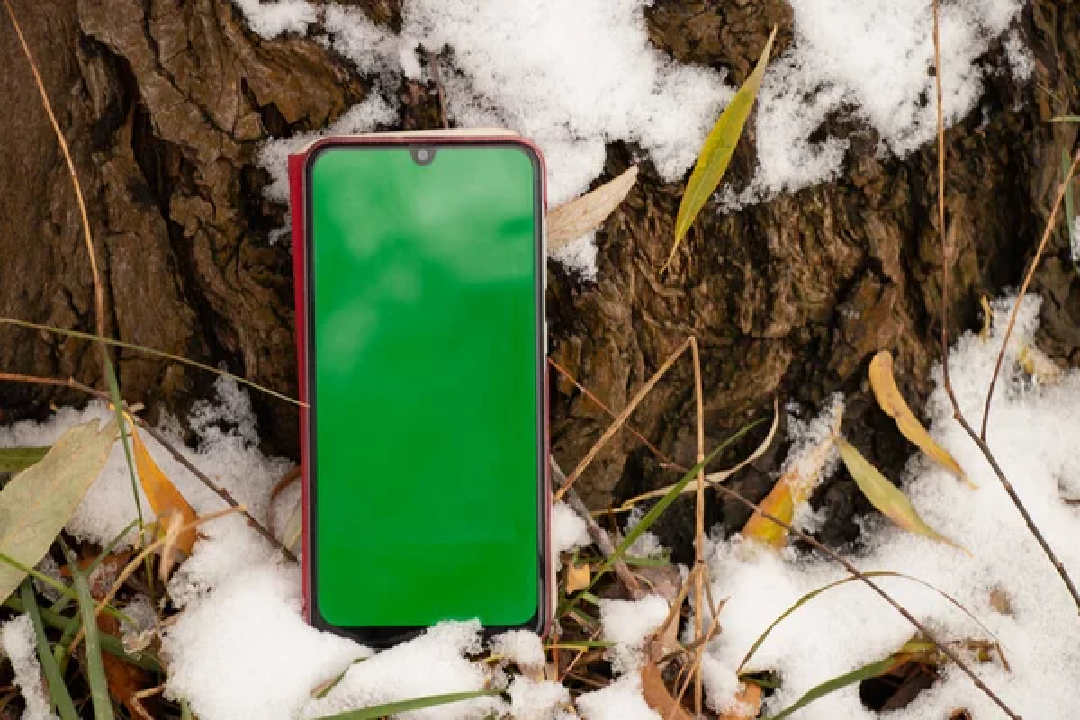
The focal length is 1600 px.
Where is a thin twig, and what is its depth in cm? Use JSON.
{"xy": [697, 519], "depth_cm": 50.2}
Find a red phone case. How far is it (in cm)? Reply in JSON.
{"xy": [303, 324], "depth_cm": 49.6}
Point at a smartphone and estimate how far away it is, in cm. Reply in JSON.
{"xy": [423, 380], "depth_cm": 50.0}
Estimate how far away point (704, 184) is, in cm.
49.7
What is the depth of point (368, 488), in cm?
50.4
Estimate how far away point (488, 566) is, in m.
0.505
